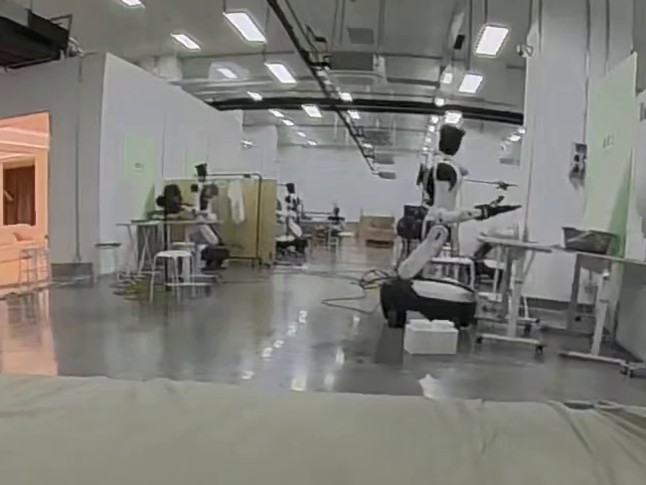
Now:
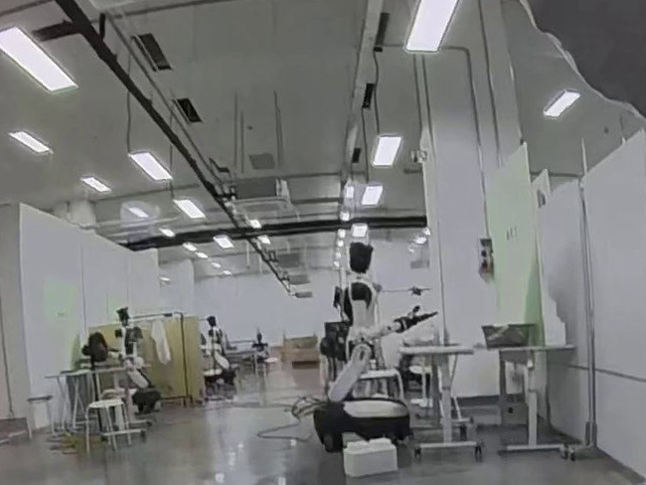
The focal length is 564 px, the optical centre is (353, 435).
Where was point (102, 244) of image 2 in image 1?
[188, 101]
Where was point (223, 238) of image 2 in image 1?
[311, 107]
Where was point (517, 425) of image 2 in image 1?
[581, 334]
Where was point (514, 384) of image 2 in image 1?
[586, 293]
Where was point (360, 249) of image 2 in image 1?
[451, 132]
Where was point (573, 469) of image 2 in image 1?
[631, 385]
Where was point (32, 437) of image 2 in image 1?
[96, 282]
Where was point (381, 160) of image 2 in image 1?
[484, 49]
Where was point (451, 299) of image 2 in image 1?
[537, 198]
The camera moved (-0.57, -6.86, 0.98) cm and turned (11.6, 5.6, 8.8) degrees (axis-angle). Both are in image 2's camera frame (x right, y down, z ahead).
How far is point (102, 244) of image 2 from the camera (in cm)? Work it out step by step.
Match in image 1: (188, 101)
Lens distortion: too large to triangulate
Depth by eye ≈ 711.2 cm
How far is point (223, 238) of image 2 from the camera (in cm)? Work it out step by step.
Match in image 1: (311, 107)
Lens distortion: too large to triangulate
Depth by eye ≈ 710.2 cm
